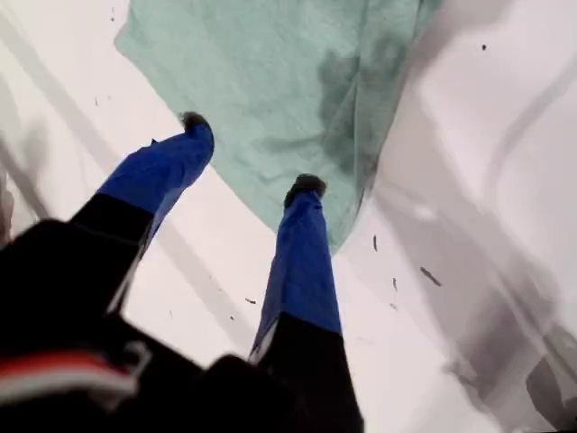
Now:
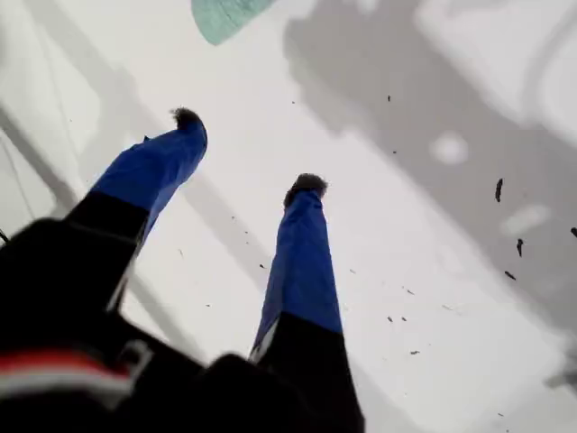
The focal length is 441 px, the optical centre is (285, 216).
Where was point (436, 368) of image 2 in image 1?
[364, 394]
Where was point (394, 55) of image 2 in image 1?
[319, 161]
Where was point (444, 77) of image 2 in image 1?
[348, 175]
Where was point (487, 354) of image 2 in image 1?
[397, 375]
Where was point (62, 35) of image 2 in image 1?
[106, 144]
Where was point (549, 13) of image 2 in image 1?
[398, 140]
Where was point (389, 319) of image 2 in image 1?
hidden
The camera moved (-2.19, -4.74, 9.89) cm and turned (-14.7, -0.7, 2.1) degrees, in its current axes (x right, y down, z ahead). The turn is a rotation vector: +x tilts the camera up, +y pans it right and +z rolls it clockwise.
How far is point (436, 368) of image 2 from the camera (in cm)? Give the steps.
Match in image 1: (364, 394)
Lens distortion: small
With the camera's turn undone = (364, 394) rotated by (14.7, 0.7, -2.1) degrees = (368, 270)
Parallax in y = 270 - 368 = -98 px
Pixels from centre = 270 - 216 = 54 px
Depth = (focal length · move down - pixels from centre · move ahead) / parallax = (441 · (-4.74) - 54 · 9.89) / (-98) = (-2090.34 - 534.06) / (-98) = -2624.4 / (-98) = 26.8 cm
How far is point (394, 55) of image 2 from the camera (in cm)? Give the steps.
Match in image 1: (319, 161)
Lens distortion: small
With the camera's turn undone = (319, 161) rotated by (14.7, 0.7, -2.1) degrees = (323, 38)
Parallax in x = 323 - 394 = -71 px
Pixels from centre = 323 - 285 = 38 px
Depth = (focal length · move right - pixels from centre · move ahead) / parallax = (441 · (-2.19) - 38 · 9.89) / (-71) = (-965.79 - 375.82) / (-71) = -1341.61 / (-71) = 18.9 cm
